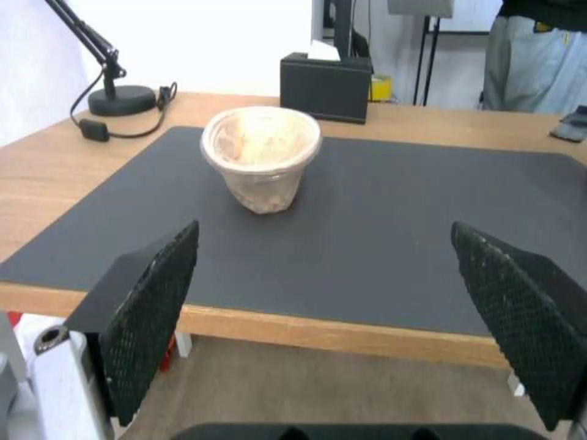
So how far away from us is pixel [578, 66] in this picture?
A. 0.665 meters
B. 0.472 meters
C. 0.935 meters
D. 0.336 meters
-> C
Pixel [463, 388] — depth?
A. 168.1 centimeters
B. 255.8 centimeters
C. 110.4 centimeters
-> C
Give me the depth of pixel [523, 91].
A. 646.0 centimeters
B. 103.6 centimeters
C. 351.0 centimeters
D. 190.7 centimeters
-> B
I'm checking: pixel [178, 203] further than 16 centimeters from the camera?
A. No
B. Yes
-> B
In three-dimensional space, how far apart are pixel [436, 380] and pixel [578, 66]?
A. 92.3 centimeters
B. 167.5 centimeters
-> A
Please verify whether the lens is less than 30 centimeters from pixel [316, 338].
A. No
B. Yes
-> B
